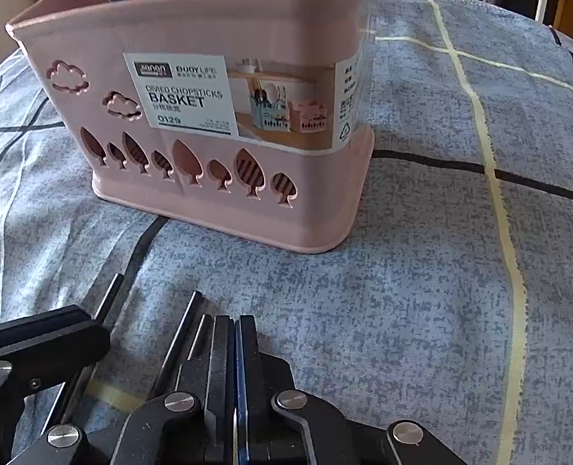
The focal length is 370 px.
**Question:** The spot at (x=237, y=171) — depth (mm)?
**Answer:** 144 mm

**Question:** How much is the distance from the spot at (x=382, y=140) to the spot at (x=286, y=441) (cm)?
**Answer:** 16.9 cm

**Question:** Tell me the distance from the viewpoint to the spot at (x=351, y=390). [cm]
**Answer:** 12.3 cm

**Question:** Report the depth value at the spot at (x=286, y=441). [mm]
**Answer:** 71 mm

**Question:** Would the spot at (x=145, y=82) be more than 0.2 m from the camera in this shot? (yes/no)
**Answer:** No

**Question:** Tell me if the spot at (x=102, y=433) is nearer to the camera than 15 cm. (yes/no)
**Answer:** Yes

